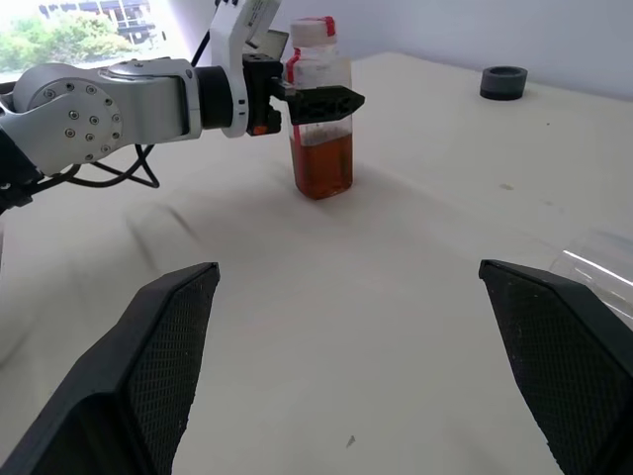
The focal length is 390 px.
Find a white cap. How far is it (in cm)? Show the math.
Location: (311, 32)
Opposite edges: (291, 33), (335, 31)
Apparent span = √((335 - 291)² + (33 - 31)²) = 44 px
Actual span ≈ 3.6 cm
Distance from the camera = focal length × actual span / apparent span = 390 × 3.6 / 44 = 31.9 cm
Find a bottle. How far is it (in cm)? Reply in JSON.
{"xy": [321, 145], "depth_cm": 35.4}
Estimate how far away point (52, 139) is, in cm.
25.1
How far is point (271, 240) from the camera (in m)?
0.337
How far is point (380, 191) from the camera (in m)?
0.390
